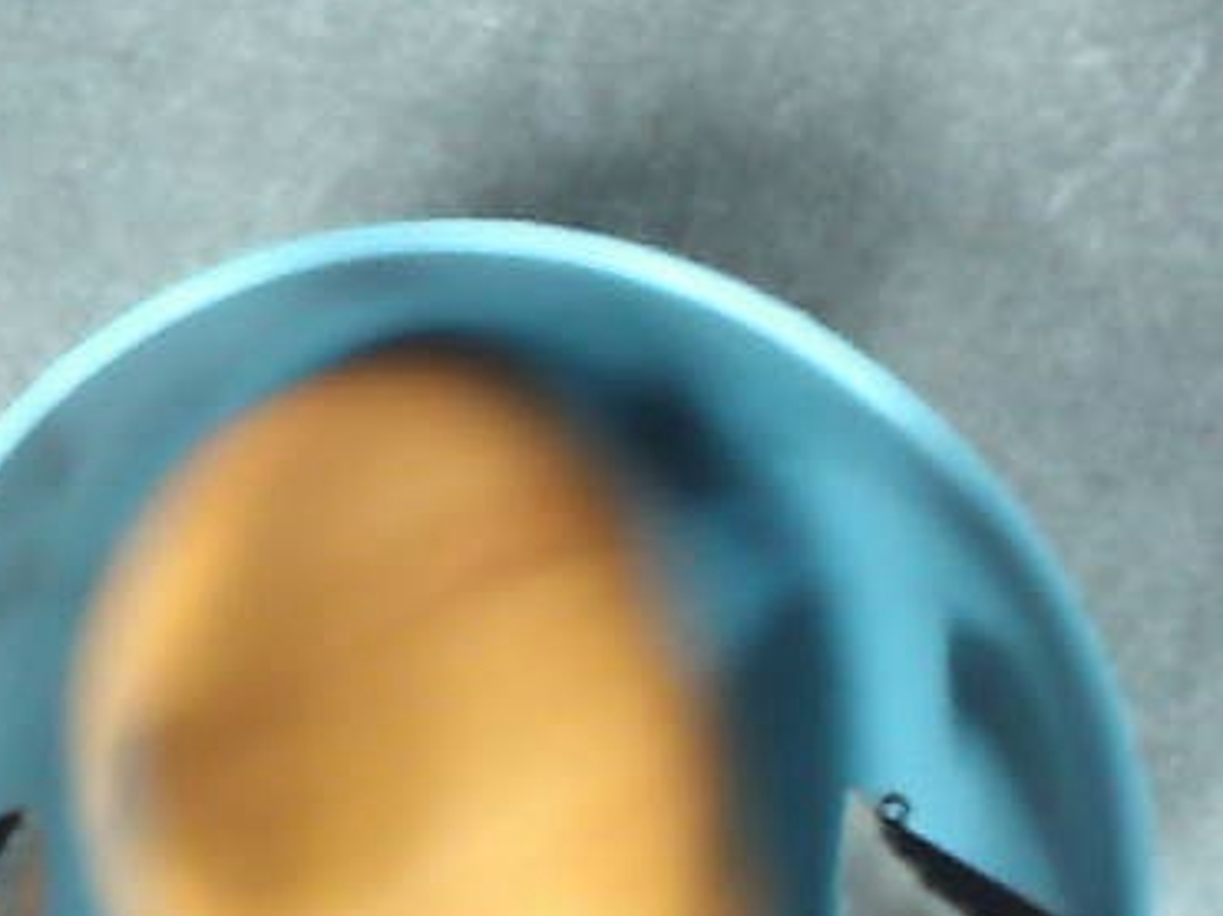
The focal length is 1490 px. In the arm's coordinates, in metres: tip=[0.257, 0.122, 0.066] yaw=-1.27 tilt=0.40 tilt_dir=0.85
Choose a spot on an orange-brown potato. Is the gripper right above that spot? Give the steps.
Orange-brown potato: at (414, 815)
Going straight down, the gripper lands at: (454, 848)
Offset right in the image ≈ -0.003 m
Offset up in the image ≈ 0.003 m
Image right, in the arm's axes = (cos(yaw), sin(yaw)) = (cos(-1.27), sin(-1.27)) = (0.296, -0.955)
Image up, in the arm's axes = (-sin(yaw), cos(yaw)) = (0.955, 0.296)
Move = offset right × image right + offset up × image up = -0.003 × (0.296, -0.955) + 0.003 × (0.955, 0.296) = (0.002, 0.004) m
Goal = tip + move = (0.257, 0.122) + (0.002, 0.004) = (0.259, 0.126) m
Length of the move = √(0.002² + 0.004²) = 0.004 m
Lined up (within 0.02 m)? 0.004 < 0.02, so yes
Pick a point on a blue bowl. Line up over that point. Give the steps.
Blue bowl: at (960, 633)
Going straight down, the gripper lands at: (454, 848)
Offset right in the image ≈ 0.045 m
Offset up in the image ≈ 0.019 m
Image right, in the arm's axes = (cos(yaw), sin(yaw)) = (cos(-1.27), sin(-1.27)) = (0.296, -0.955)
Image up, in the arm's axes = (-sin(yaw), cos(yaw)) = (0.955, 0.296)
Move = offset right × image right + offset up × image up = 0.045 × (0.296, -0.955) + 0.019 × (0.955, 0.296) = (0.031, -0.037) m
Goal = tip + move = (0.257, 0.122) + (0.031, -0.037) = (0.288, 0.085) m
Length of the move = √(0.031² + (-0.037)²) = 0.048 m
Lined up before the move (within 0.02 m)? 0.048 ≥ 0.02, so no
